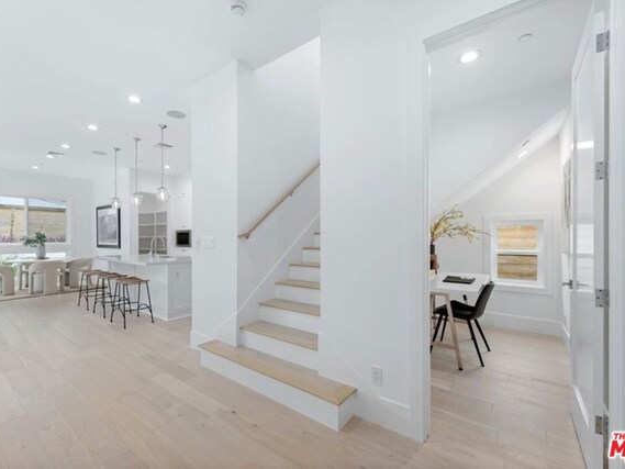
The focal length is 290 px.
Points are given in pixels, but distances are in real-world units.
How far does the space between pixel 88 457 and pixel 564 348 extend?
432 centimetres

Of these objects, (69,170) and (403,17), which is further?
(69,170)

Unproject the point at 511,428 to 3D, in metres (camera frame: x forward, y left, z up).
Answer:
(1.88, -1.28, -1.25)

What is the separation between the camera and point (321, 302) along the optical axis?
2155 mm

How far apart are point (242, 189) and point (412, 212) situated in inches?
67.3

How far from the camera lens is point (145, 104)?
3.76 metres

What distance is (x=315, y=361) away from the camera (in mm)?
2241

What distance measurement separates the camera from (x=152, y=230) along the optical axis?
7.77 metres

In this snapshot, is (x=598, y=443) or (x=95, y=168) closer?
(x=598, y=443)

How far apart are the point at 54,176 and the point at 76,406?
8022 mm

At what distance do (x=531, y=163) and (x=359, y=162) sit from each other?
322 cm

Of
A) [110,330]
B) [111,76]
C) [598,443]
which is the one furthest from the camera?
[110,330]

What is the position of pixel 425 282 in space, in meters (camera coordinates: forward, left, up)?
(1.74, -0.67, -0.29)

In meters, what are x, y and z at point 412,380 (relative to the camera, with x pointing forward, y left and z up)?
(1.76, -0.60, -0.88)

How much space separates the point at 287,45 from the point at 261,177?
123cm

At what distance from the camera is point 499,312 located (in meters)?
3.98

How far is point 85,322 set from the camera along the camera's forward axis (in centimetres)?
412

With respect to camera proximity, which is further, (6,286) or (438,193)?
(6,286)

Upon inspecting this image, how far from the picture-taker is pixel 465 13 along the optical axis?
1.60m

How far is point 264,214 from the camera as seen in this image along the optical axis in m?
3.06

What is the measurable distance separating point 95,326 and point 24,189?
580 centimetres

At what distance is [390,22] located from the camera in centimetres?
186

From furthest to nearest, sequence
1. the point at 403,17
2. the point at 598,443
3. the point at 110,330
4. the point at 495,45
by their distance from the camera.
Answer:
the point at 110,330 → the point at 495,45 → the point at 403,17 → the point at 598,443
